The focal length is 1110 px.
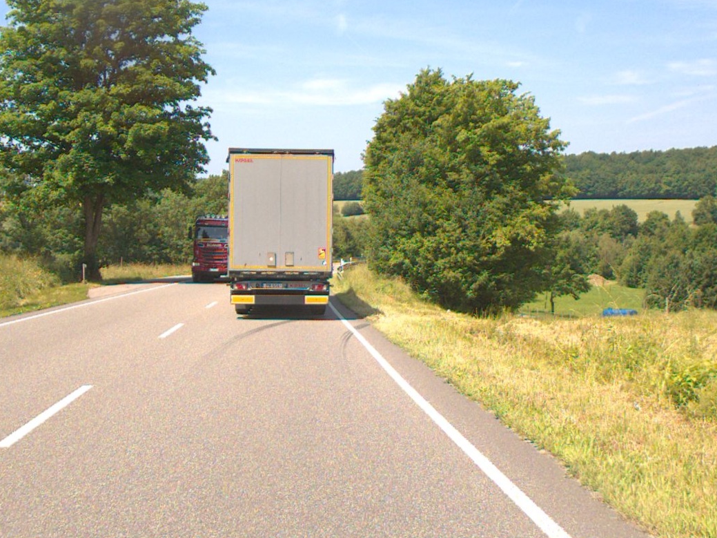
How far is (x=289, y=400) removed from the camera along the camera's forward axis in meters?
11.7

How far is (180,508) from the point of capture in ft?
21.9

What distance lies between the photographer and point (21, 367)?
48.0 ft

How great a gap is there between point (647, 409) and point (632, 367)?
2160 millimetres

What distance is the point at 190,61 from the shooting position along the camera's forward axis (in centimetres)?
6024

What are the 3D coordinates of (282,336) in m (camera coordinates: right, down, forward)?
(-1.42, 1.21, 20.80)

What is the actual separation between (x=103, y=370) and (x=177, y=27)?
1840 inches

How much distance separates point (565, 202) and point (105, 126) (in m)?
22.9

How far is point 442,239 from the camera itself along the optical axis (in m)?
52.3

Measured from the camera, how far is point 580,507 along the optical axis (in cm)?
688

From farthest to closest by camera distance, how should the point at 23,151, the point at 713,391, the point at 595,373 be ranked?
the point at 23,151
the point at 595,373
the point at 713,391

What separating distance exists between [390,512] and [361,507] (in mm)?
190

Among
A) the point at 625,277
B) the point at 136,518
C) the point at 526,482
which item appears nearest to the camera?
the point at 136,518

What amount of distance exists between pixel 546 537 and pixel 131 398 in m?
6.52

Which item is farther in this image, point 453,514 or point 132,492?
point 132,492

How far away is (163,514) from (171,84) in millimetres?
52086

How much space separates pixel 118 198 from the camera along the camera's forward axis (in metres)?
62.6

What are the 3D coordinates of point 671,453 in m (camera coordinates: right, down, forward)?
(2.29, 1.29, 8.28)

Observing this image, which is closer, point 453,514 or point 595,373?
point 453,514

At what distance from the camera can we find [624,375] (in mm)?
13504

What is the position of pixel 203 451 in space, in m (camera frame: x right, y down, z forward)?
(-1.22, 1.37, 8.76)

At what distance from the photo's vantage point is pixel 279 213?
26.0 m

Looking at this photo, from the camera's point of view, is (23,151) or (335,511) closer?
(335,511)
